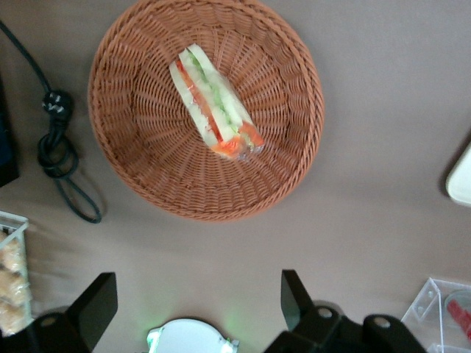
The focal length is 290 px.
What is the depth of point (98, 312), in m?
0.125
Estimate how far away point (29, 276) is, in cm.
59.2
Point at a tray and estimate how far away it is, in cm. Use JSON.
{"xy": [459, 176], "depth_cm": 40.7}
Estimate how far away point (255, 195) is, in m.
0.409
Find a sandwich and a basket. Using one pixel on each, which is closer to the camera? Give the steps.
Sandwich: at (214, 102), depth ~ 29.7 cm
Basket: at (148, 148), depth ~ 42.7 cm
Depths: 29.7 < 42.7
Answer: sandwich
